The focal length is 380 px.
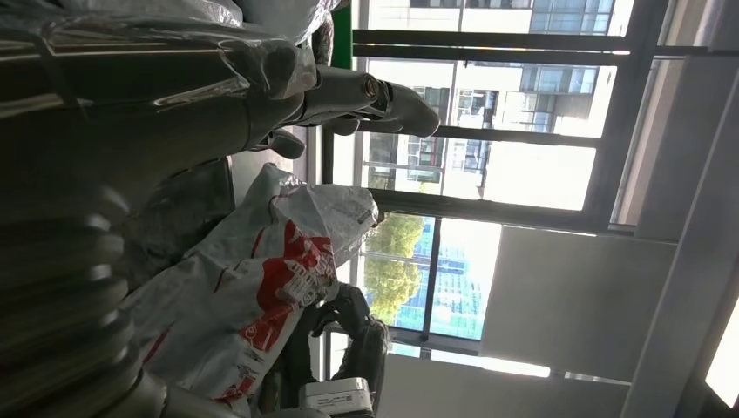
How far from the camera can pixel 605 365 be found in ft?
7.325

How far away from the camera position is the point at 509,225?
7.220 ft

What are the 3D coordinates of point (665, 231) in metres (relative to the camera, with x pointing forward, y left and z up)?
(2.026, -1.613, -0.106)

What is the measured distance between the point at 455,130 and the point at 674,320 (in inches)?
63.20

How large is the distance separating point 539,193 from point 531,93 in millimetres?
561

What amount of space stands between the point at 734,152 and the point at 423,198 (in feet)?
5.001

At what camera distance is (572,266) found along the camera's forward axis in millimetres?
2163

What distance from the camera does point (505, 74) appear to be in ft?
6.728

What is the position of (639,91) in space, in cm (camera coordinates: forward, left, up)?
(189.3, -137.4, 61.3)

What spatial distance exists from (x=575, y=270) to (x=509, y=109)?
1.000 meters

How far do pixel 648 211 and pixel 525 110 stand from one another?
0.866 metres

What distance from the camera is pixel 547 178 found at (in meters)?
2.127

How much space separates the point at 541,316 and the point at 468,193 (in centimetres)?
86.1

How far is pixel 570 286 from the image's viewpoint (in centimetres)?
218.8

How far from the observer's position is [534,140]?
2.074 metres

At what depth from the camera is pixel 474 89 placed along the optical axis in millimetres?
2105

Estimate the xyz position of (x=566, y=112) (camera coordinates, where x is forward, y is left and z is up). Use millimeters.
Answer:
(2019, -1070, 533)

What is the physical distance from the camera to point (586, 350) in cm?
224.0
